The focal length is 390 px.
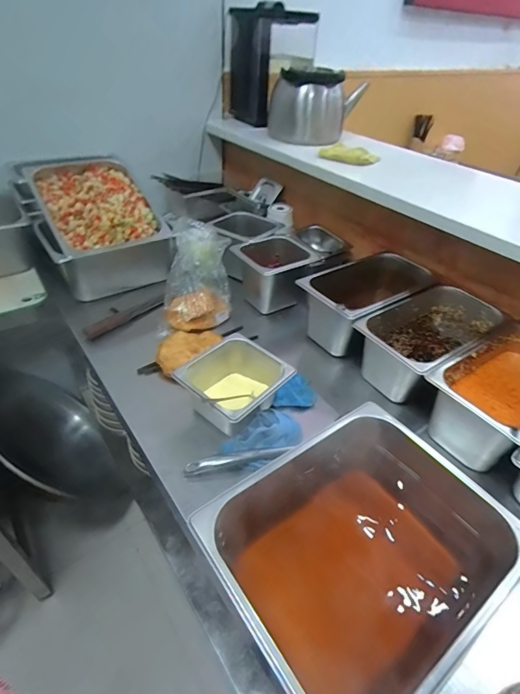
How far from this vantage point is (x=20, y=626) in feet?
3.649

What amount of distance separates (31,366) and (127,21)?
1184 mm

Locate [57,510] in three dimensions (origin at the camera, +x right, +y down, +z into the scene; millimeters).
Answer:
(-669, 542, 1291)

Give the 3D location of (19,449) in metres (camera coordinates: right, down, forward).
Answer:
(-0.754, 0.321, 1.223)

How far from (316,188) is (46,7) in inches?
31.91

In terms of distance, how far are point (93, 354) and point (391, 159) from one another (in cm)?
95.7

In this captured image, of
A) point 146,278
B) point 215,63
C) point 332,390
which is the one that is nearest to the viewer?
point 332,390

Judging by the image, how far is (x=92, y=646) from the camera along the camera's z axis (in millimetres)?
1137

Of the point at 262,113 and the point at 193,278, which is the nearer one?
the point at 193,278

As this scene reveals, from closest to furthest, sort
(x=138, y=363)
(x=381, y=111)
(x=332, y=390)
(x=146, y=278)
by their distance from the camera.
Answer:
1. (x=138, y=363)
2. (x=332, y=390)
3. (x=146, y=278)
4. (x=381, y=111)

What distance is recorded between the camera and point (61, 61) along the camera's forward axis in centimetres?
70.0

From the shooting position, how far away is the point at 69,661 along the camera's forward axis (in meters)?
1.104

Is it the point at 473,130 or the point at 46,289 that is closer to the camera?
the point at 46,289

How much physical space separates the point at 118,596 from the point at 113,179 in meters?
1.261

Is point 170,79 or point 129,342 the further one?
point 170,79

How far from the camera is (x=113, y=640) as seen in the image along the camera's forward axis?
1.159m

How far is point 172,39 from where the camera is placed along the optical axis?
106.2 cm

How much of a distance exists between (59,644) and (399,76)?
2516 millimetres

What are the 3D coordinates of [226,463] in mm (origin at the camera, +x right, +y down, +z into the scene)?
(-57, 200, 669)

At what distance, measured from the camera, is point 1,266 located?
1015mm

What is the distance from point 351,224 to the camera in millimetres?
1113

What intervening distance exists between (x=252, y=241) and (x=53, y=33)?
21.96 inches

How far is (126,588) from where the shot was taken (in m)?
1.243
